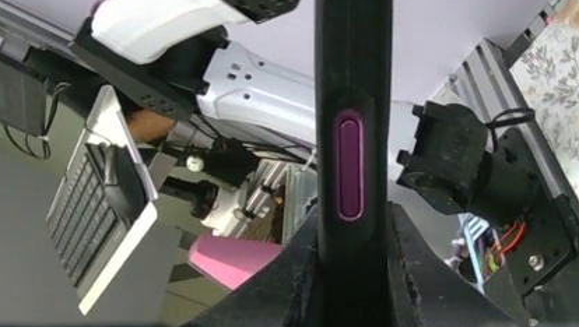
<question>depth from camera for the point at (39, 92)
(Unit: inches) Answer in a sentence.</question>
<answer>The point at (39, 92) has a depth from the camera of 29.7 in.</answer>
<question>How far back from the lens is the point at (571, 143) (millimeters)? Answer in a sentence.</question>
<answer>The distance between the lens and the point at (571, 143) is 563 mm.</answer>
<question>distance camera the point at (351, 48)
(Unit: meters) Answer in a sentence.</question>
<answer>The camera is separated from the point at (351, 48) by 0.095 m.</answer>
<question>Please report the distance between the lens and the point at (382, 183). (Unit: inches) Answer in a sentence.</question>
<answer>The distance from the camera to the point at (382, 183) is 4.0 in.</answer>
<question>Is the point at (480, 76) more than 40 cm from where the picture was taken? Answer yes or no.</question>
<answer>Yes.</answer>
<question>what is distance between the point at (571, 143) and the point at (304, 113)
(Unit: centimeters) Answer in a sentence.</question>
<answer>A string stretched from the point at (571, 143) to the point at (304, 113) would measure 26.5 cm.</answer>
